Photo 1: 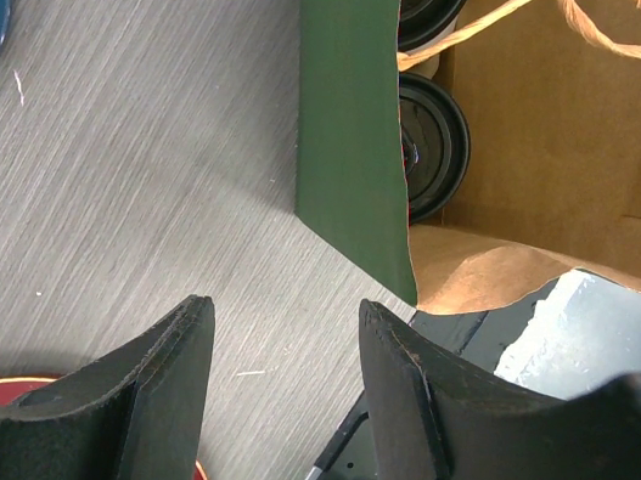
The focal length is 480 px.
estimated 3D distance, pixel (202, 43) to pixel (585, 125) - 27cm
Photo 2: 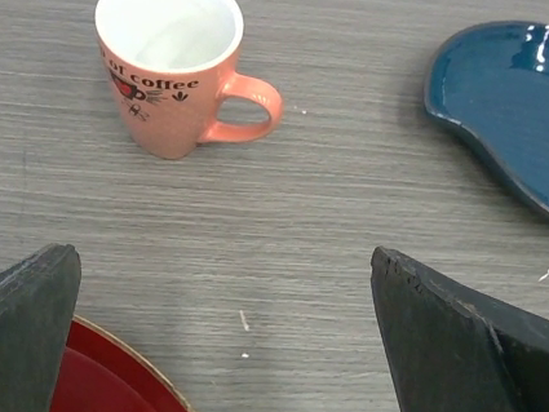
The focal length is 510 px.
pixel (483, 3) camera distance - 42cm
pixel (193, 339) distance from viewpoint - 25cm
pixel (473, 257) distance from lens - 30cm
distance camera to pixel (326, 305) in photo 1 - 42cm
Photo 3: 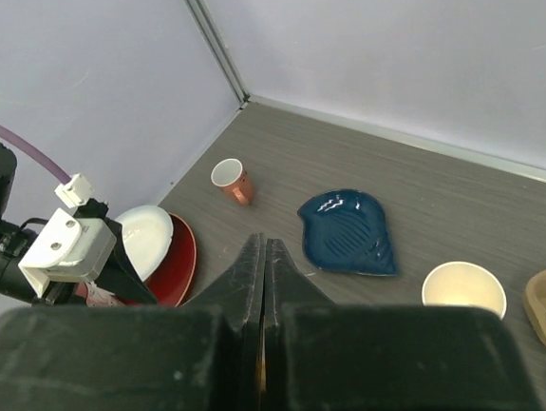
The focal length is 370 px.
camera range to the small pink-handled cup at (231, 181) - 75cm
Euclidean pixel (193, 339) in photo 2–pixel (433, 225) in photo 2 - 16cm
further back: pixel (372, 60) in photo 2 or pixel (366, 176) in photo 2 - pixel (372, 60) in photo 2
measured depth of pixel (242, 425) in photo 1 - 42cm
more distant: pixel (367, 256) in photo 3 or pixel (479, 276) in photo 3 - pixel (367, 256) in photo 3
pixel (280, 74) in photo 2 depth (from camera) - 35cm
